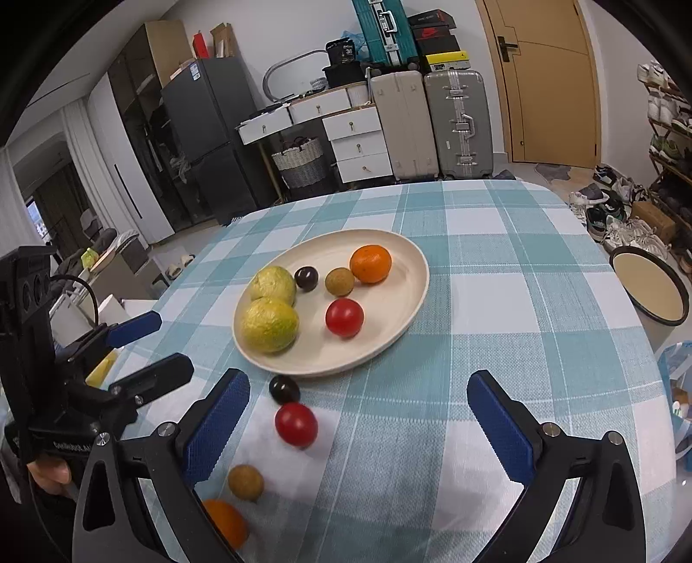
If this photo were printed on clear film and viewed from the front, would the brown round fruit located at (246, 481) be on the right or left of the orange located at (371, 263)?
left
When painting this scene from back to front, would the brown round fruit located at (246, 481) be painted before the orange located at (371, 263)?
no
